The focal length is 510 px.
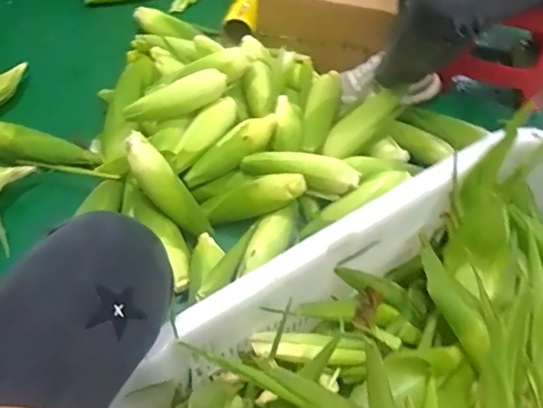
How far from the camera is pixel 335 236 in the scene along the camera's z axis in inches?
22.78

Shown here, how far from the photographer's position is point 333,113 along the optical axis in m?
1.07

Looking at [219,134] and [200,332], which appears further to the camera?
[219,134]

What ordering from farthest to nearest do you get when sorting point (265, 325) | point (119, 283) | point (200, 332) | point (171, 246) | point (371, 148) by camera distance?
1. point (371, 148)
2. point (171, 246)
3. point (265, 325)
4. point (200, 332)
5. point (119, 283)

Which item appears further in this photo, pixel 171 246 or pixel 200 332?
pixel 171 246

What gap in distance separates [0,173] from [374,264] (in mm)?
766

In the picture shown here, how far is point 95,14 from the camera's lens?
4.699 feet

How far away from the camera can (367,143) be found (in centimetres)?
102.8

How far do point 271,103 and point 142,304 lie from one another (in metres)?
0.71

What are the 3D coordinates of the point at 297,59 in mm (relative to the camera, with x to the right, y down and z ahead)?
(60, -340, 1186)

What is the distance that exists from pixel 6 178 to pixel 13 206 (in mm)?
64

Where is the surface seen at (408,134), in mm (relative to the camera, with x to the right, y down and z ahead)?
(283, -144, 1053)

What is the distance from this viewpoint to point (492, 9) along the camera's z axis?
737 mm

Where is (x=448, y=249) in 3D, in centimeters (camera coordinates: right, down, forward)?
(23.5, 6.1, 68.2)

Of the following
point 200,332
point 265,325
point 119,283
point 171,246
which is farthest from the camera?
point 171,246

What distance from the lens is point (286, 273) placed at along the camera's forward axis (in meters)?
0.56

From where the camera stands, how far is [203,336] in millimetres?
533

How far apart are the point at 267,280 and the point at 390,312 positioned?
0.674ft

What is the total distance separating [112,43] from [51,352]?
3.671ft

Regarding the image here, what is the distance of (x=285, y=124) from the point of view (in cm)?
106.7

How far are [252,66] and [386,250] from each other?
57.3 centimetres

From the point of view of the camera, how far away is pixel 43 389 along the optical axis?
39.0 centimetres

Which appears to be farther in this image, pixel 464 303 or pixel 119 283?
pixel 464 303
